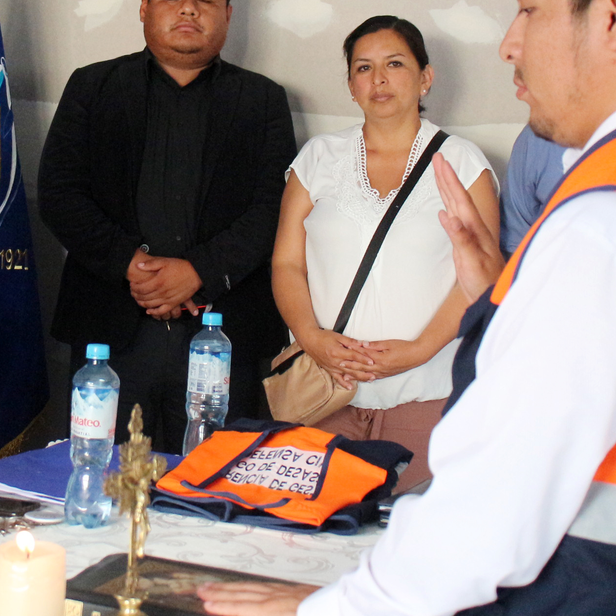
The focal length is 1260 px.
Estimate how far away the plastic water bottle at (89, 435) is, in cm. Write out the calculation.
Endpoints: (96, 344), (89, 528)
Physical size ≈ 30.0 cm
Size in pixels = √((96 - 89)² + (528 - 344)²) = 184 px
Depth = focal length × physical size / size in pixels = 1260 × 30.0 / 184 = 205.4 cm
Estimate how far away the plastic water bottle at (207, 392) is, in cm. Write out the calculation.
Endpoints: (207, 311), (198, 444)
Physical size ≈ 28.3 cm
Size in pixels = √((207 - 198)² + (444 - 311)²) = 133 px
Depth = focal length × physical size / size in pixels = 1260 × 28.3 / 133 = 268.1 cm
